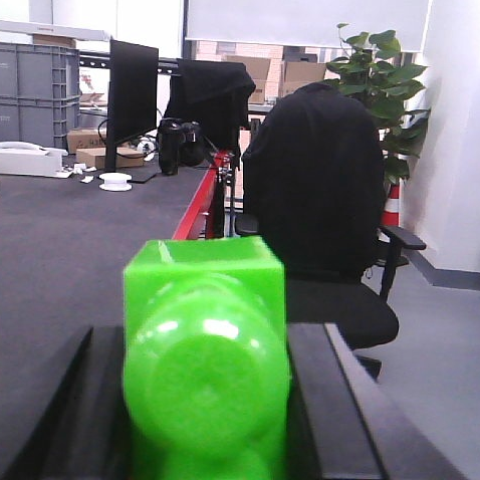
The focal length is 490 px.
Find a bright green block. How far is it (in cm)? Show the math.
Position in the image: (207, 377)
Edges: (126, 358), (286, 358)
Apparent size = 286 − 126 = 160 px
Actual size ≈ 2.7 cm
Distance from the camera = focal length × actual size / apparent size = 490 × 2.7 / 160 = 8.3 cm
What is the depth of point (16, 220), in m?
1.18
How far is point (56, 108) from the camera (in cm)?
200.0
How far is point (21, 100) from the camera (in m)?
1.99
